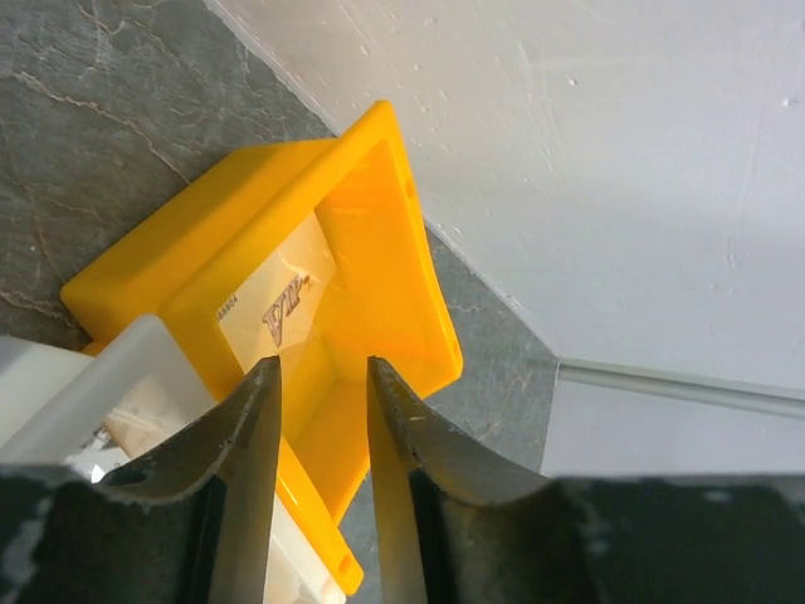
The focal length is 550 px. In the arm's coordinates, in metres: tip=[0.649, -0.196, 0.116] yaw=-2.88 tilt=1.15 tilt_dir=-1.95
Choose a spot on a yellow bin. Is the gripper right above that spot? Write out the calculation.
Yellow bin: at (308, 286)
Where the gripper would land: (122, 343)
Offset right in the picture ≈ 0.061 m
Offset up in the picture ≈ 0.021 m
Picture right, in the arm's axes = (cos(yaw), sin(yaw)) = (cos(-2.88), sin(-2.88)) = (-0.966, -0.259)
Picture up, in the arm's axes = (-sin(yaw), cos(yaw)) = (0.259, -0.966)
Move = offset right · picture right + offset up · picture up = 0.061 · (-0.966, -0.259) + 0.021 · (0.259, -0.966) = (-0.053, -0.036) m
New position = tip + move = (0.649, -0.196) + (-0.053, -0.036) = (0.596, -0.232) m
Distance to move = √((-0.053)² + (-0.036)²) = 0.064 m
Lined up (within 0.02 m)? 0.064 ≥ 0.02, so no
